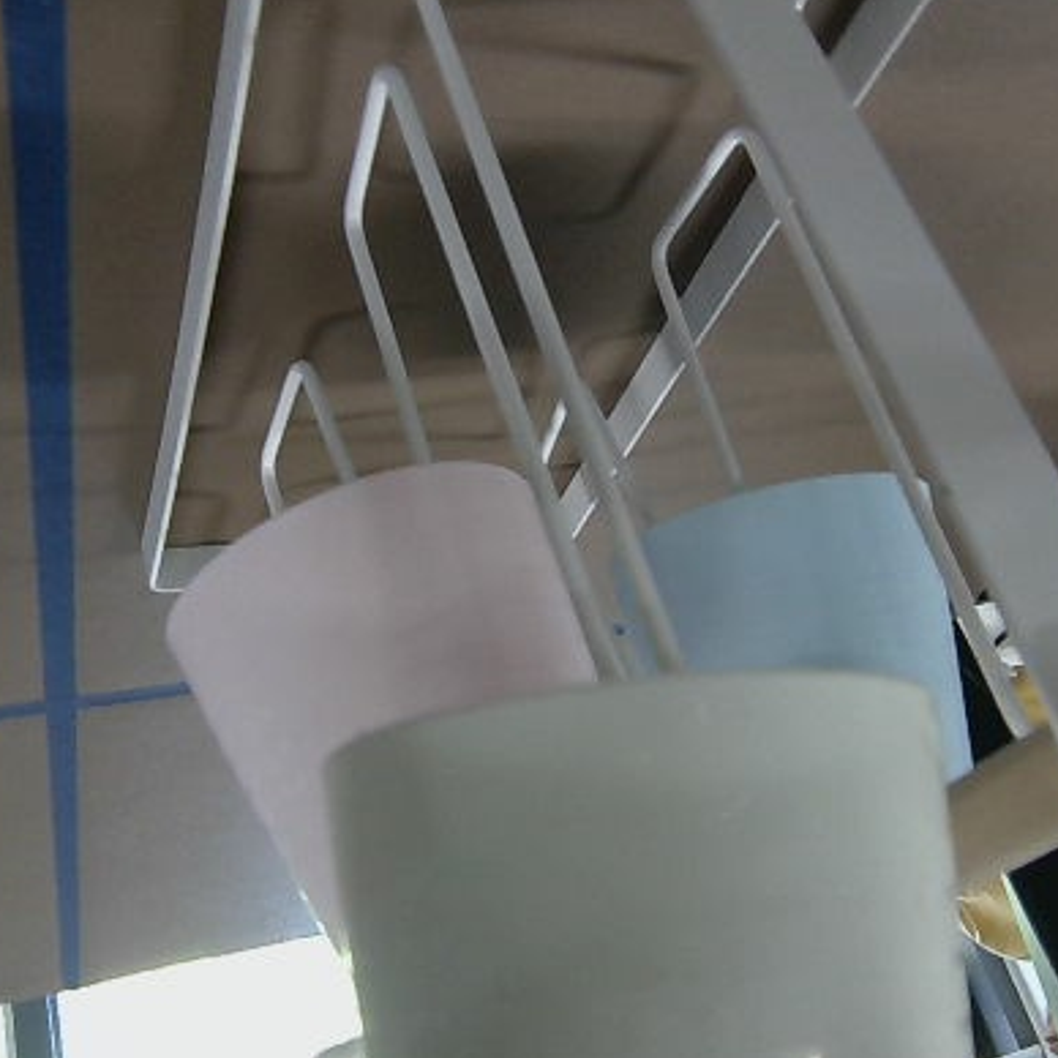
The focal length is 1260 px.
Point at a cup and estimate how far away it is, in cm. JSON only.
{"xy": [658, 969], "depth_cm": 9.9}
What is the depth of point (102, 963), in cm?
72.3
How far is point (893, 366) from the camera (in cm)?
16.3
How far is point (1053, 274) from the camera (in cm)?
38.0
